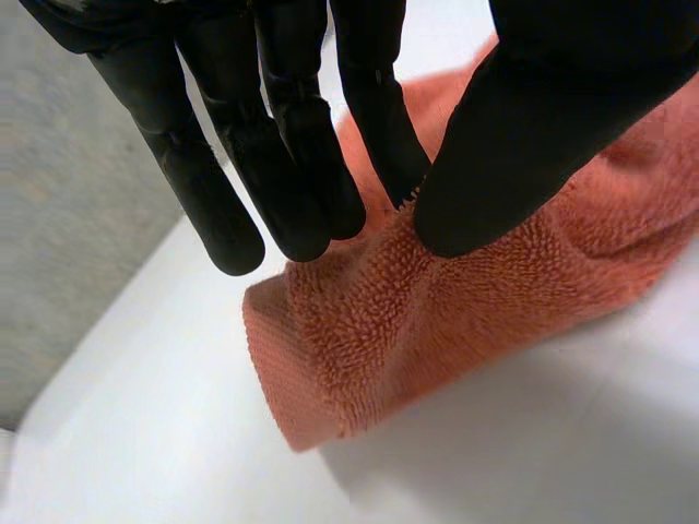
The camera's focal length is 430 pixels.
As seen in the photo, which lies farther from the camera: the surface at (x=678, y=453) or the surface at (x=409, y=36)? Answer in JSON.
Answer:
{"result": "surface at (x=409, y=36)"}
Can you tell how much farther the camera is from the surface at (x=217, y=341) than from the surface at (x=637, y=500), in centimetres? Answer in JSON.
Answer:
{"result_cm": 18.6}
which is nearer, the surface at (x=66, y=183) or the surface at (x=536, y=362)
Answer in JSON.
Answer:
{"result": "surface at (x=536, y=362)"}
Depth of the surface at (x=518, y=476) from the viewer, in centimetres? Answer in JSON.
Answer:
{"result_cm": 12.9}
